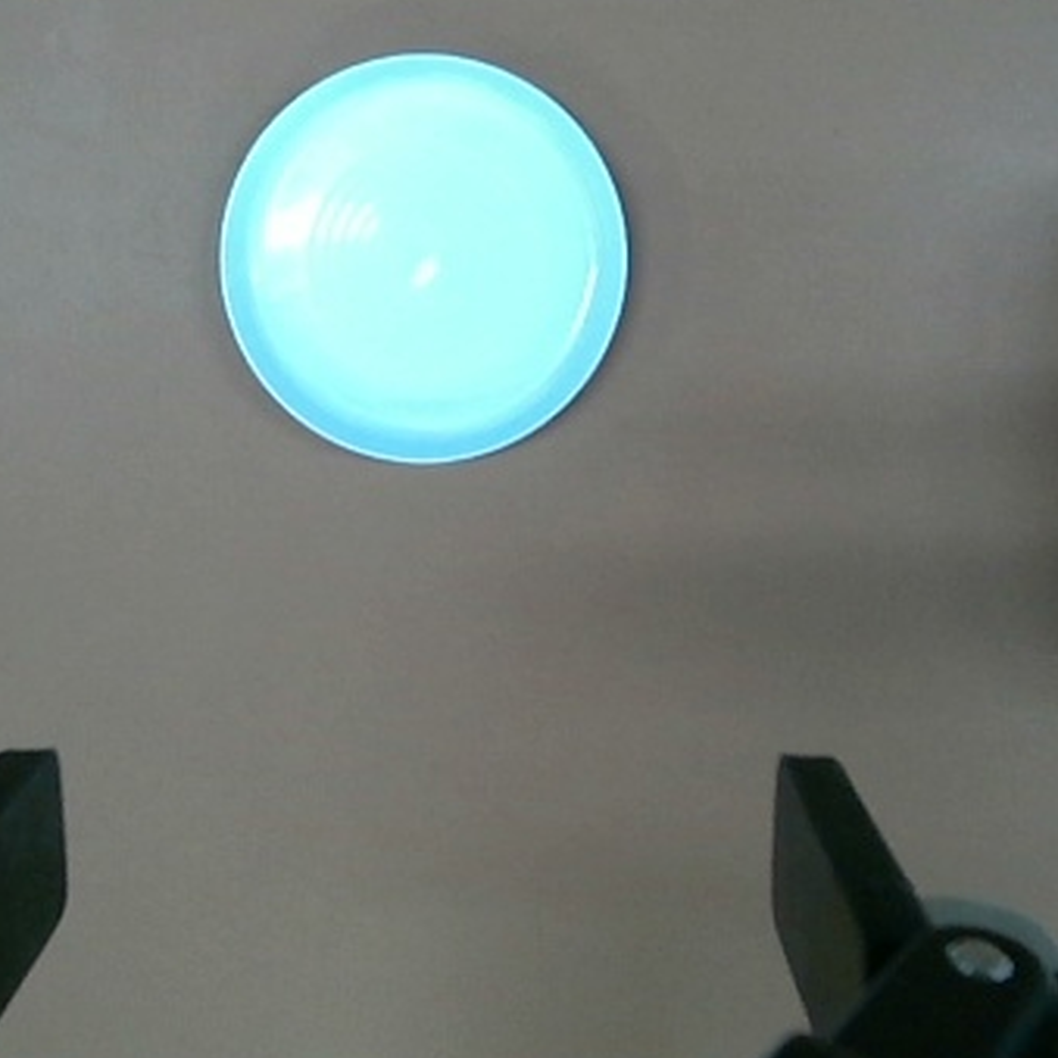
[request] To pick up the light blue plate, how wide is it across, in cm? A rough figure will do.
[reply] around 18 centimeters
